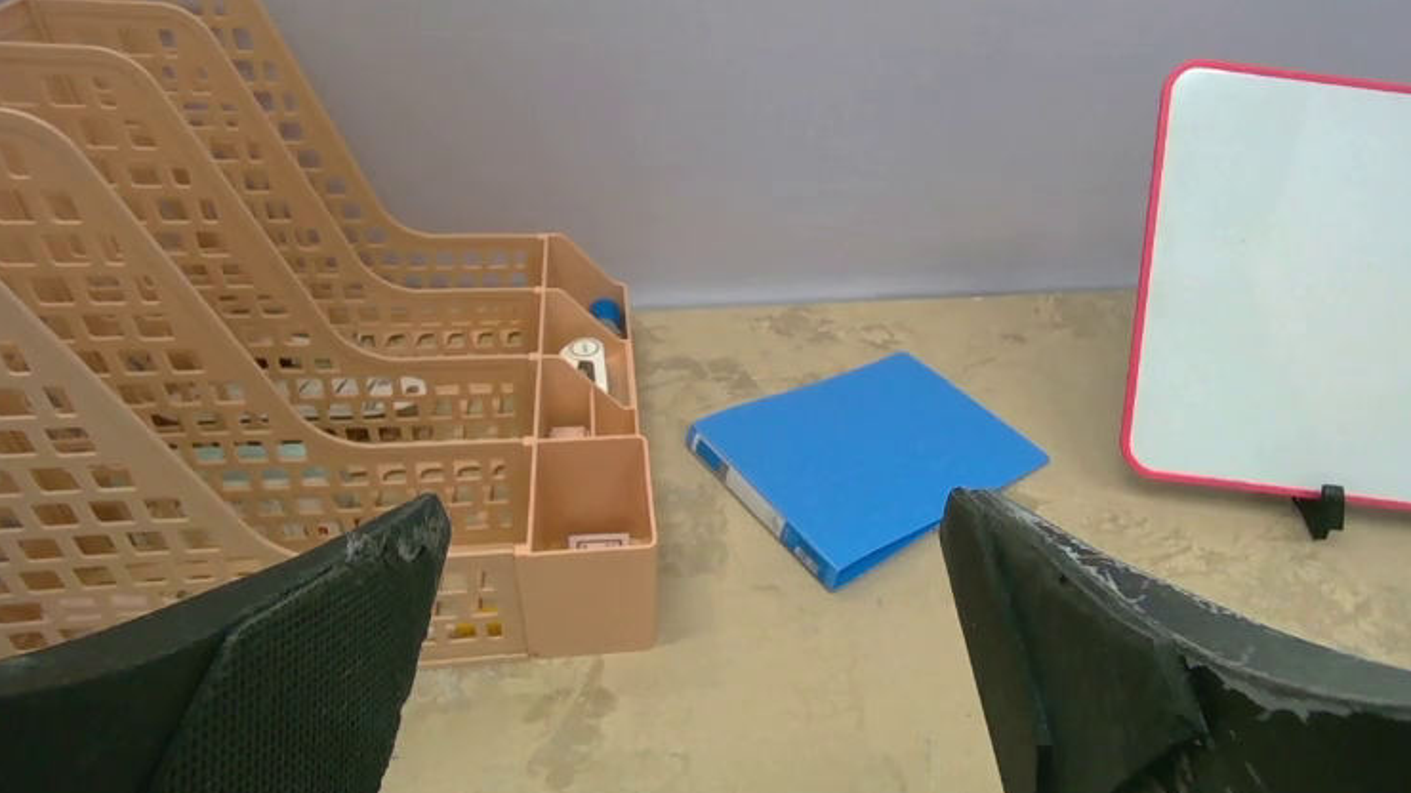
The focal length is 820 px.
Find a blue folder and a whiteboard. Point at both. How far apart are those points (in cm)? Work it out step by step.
Blue folder: pixel (845, 454), depth ≈ 58.7 cm
Whiteboard: pixel (1339, 359), depth ≈ 57.3 cm
Gap across the image ≈ 35.5 cm
Depth gap = 58.7 - 57.3 = 1.4 cm
Straight-line distance = √(gap across the image² + depth gap²) = √(35.5² + 1.4²) = 35.5 cm
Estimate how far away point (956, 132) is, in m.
0.72
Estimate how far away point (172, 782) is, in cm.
7.6
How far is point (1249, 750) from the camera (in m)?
0.06
